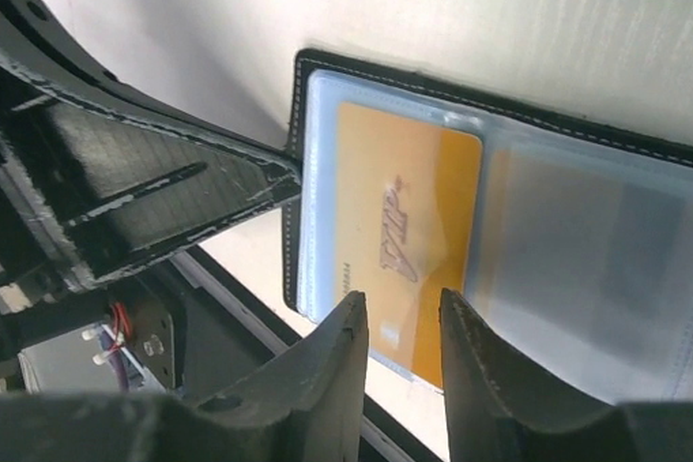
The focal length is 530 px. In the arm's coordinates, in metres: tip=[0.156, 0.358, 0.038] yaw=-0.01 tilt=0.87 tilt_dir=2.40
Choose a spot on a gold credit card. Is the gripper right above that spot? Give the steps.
Gold credit card: pixel (409, 173)
Going straight down, the gripper lands at: (439, 283)
Error right in the picture ≈ -0.014 m
Error up in the picture ≈ 0.031 m
Picture right, in the arm's axes = (cos(yaw), sin(yaw)) = (cos(-0.01), sin(-0.01)) = (1.000, -0.010)
Picture up, in the arm's axes = (-sin(yaw), cos(yaw)) = (0.010, 1.000)
Move = error right * picture right + error up * picture up = -0.014 * (1.000, -0.010) + 0.031 * (0.010, 1.000) = (-0.014, 0.031) m
New position = tip + move = (0.156, 0.358) + (-0.014, 0.031) = (0.142, 0.389) m
Length of the move = sqrt((-0.014)^2 + 0.031^2) = 0.034 m
Lined up (within 0.02 m)? 0.034 >= 0.02, so no
